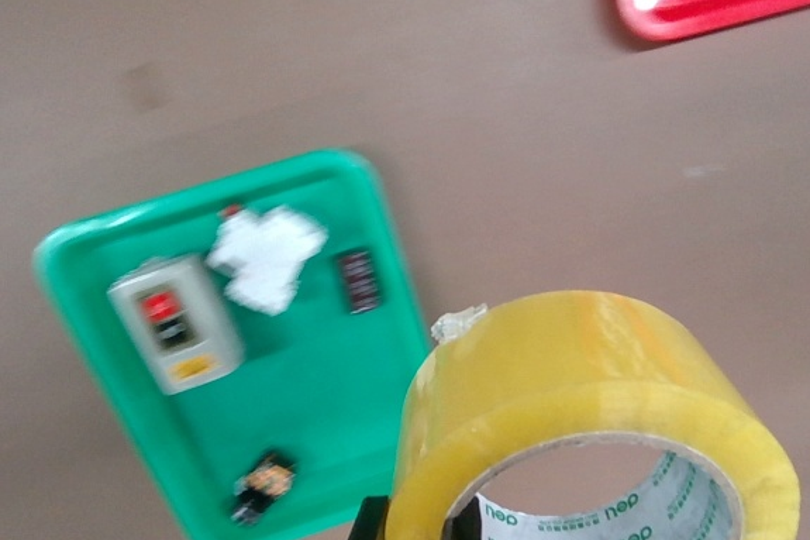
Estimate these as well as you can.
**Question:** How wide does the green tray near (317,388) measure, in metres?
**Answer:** My estimate is 0.266 metres.

